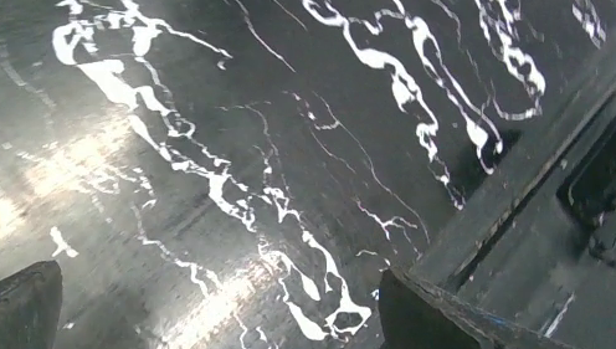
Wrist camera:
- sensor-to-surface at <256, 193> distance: 28.0 centimeters
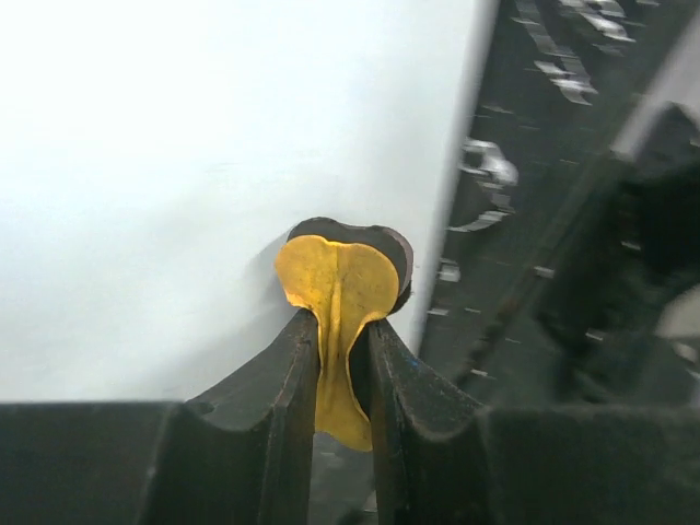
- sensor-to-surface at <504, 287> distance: 25.5 centimeters
